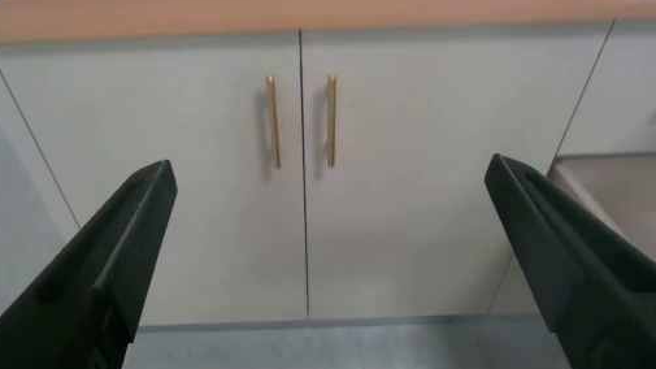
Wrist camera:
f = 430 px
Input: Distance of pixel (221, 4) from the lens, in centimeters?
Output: 55.5 centimeters.
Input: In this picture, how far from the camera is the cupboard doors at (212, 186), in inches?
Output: 27.0 inches.
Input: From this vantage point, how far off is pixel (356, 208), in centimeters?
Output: 74.1 centimeters.
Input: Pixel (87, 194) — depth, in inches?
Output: 26.7 inches.
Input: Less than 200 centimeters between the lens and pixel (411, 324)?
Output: Yes.
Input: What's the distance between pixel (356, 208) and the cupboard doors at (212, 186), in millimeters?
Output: 248 millimeters.
